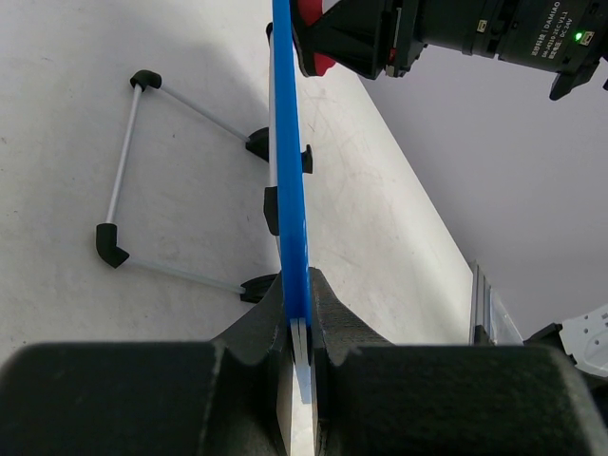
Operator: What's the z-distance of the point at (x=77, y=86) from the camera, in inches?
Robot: 9.5in
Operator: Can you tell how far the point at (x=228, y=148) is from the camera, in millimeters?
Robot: 334mm
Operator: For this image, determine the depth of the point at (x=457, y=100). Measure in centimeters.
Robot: 68.8cm
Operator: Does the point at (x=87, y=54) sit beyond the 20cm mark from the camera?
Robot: yes
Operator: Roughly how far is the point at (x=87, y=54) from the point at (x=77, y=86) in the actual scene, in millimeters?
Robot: 32mm
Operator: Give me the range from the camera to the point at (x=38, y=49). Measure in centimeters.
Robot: 22.9cm
